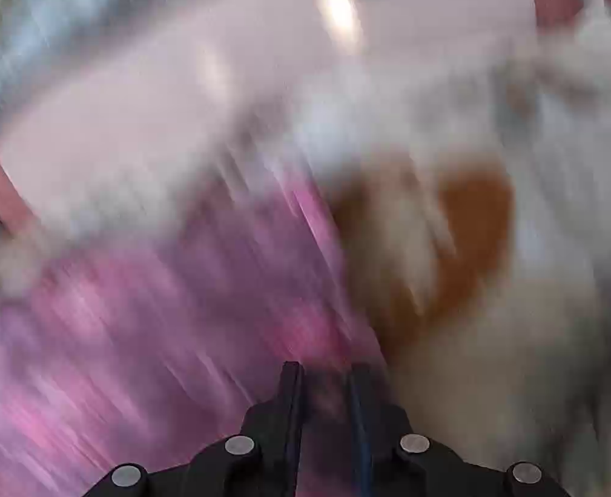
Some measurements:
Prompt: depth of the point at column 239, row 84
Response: 31.4cm

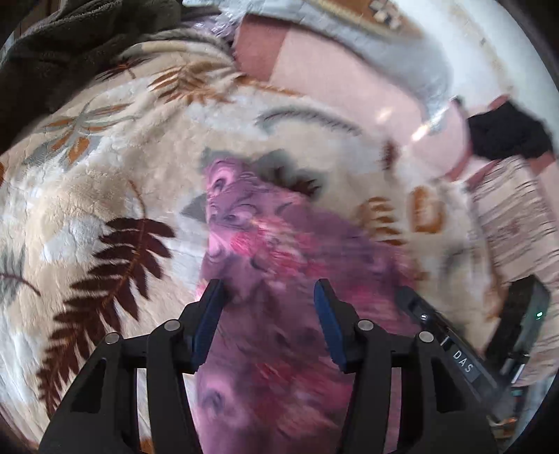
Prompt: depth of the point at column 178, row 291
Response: 13.4cm

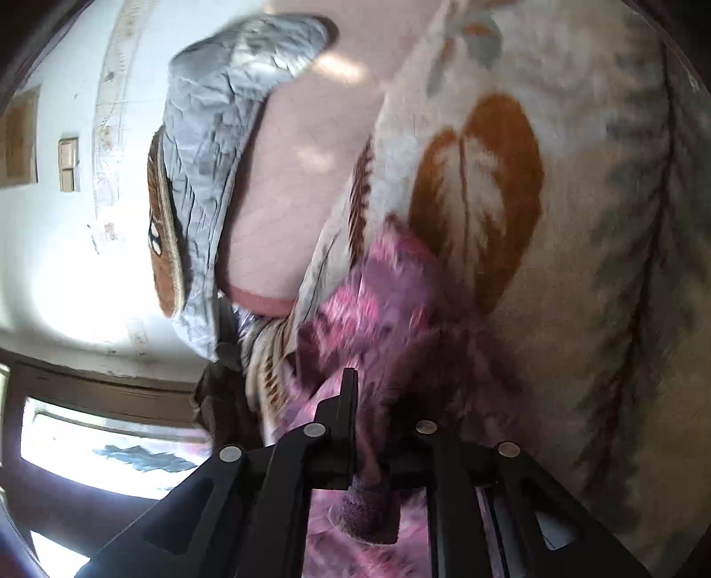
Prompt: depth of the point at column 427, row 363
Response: 11.0cm

